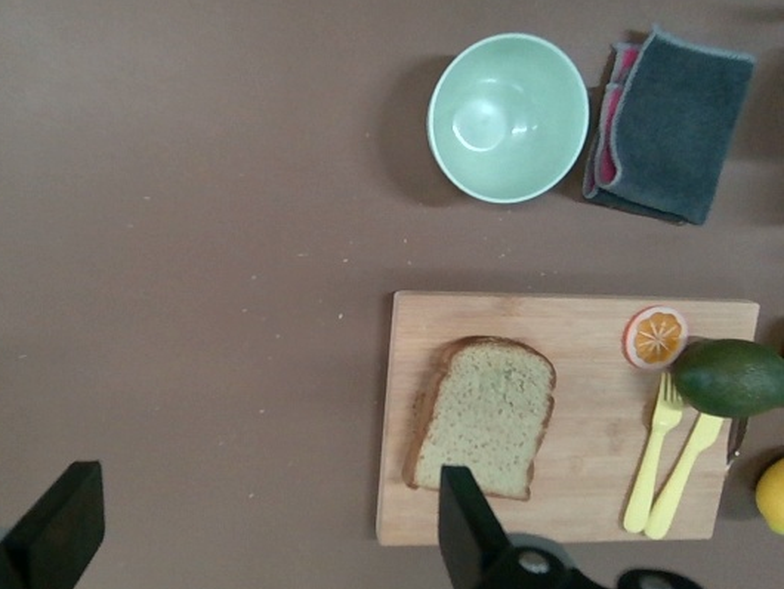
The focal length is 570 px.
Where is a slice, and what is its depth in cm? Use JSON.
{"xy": [485, 416], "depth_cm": 48.4}
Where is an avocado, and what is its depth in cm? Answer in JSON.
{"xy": [730, 376], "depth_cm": 45.0}
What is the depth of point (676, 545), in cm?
55.8
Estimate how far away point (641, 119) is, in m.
0.454
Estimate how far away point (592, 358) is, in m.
0.499
